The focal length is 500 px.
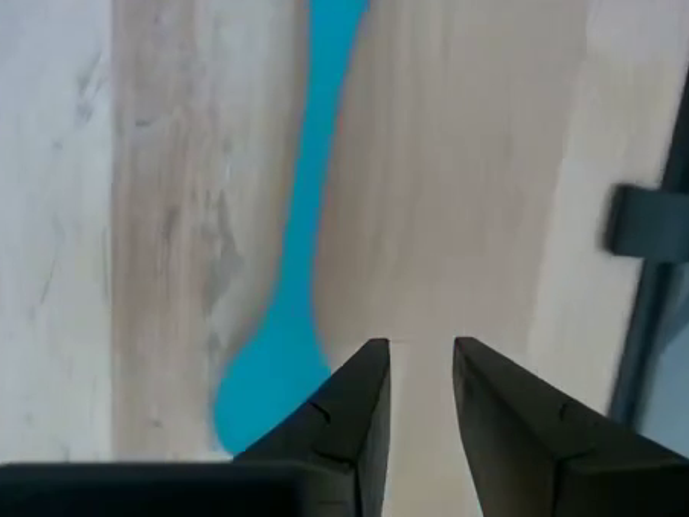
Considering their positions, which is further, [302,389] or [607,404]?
[607,404]

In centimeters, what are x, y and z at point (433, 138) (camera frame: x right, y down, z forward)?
(2.8, -3.8, 15.4)

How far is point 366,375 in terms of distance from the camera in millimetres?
84

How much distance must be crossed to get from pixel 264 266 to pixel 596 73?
0.126 m

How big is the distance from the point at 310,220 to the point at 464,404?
77mm

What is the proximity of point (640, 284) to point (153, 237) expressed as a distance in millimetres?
171

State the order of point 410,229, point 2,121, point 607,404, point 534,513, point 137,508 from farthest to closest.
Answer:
point 607,404
point 410,229
point 2,121
point 534,513
point 137,508

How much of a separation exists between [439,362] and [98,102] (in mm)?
130

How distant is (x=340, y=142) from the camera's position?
0.148 meters

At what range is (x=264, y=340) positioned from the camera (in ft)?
0.513

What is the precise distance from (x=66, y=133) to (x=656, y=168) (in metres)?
0.190

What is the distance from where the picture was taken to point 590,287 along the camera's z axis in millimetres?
178

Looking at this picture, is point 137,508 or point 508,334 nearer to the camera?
point 137,508

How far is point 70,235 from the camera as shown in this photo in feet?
0.455

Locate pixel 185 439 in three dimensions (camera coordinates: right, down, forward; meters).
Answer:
(-0.050, 0.057, 0.158)

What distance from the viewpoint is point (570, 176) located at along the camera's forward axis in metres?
0.166

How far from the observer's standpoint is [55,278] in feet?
0.460

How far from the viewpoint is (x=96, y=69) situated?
0.432 ft

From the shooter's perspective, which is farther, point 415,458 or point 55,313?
point 415,458

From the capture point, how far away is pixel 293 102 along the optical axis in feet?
0.469

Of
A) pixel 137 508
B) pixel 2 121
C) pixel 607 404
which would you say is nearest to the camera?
pixel 137 508

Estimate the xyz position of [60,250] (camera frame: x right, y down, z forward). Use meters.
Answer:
(-0.078, -0.002, 0.139)
